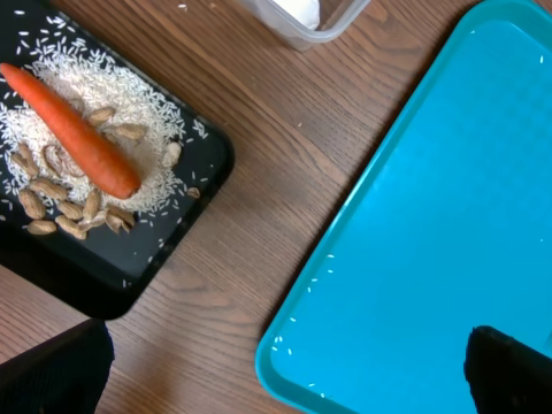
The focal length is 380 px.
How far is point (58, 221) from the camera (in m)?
0.313
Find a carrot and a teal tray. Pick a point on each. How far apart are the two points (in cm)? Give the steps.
Carrot: at (96, 154), depth ≈ 27.7 cm
Teal tray: at (453, 252), depth ≈ 35.3 cm
Difference across the image ≈ 31.1 cm
Depth difference = 35.3 - 27.7 = 7.6 cm
Straight-line distance = √(difference across the image² + depth difference²) = √(31.1² + 7.6²) = 32.0 cm
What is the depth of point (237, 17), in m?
0.297
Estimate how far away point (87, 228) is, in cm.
31.7
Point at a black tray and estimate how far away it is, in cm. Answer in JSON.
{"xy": [96, 271], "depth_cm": 32.8}
